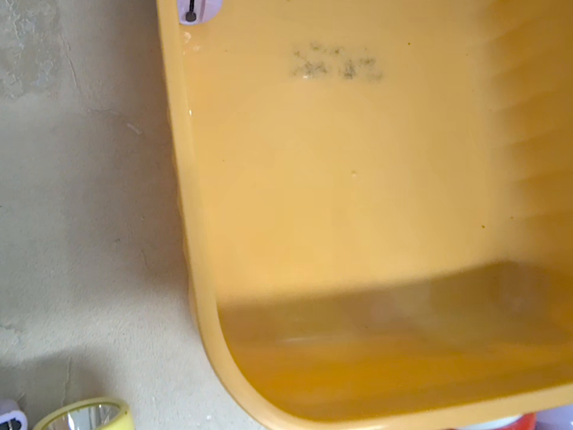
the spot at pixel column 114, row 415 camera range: 16.5 cm
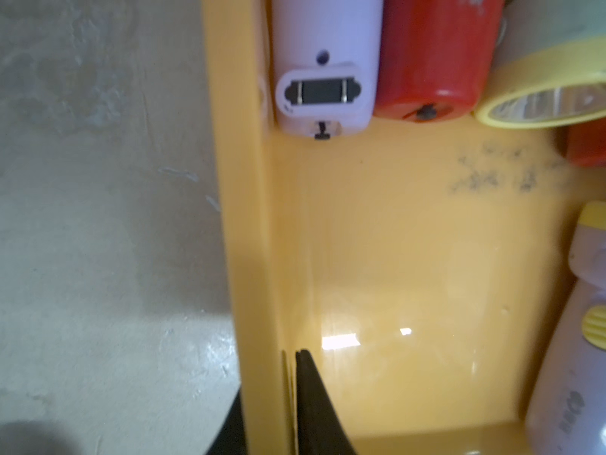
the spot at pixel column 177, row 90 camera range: 10.1 cm
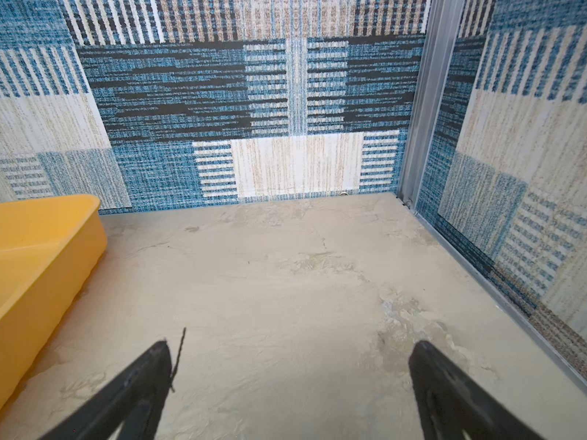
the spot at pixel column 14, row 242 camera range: 36.6 cm
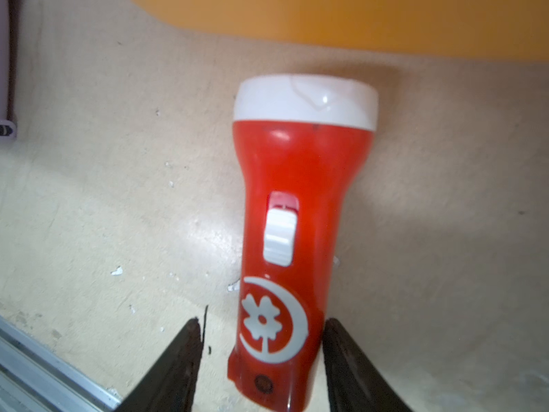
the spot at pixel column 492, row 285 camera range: 10.0 cm
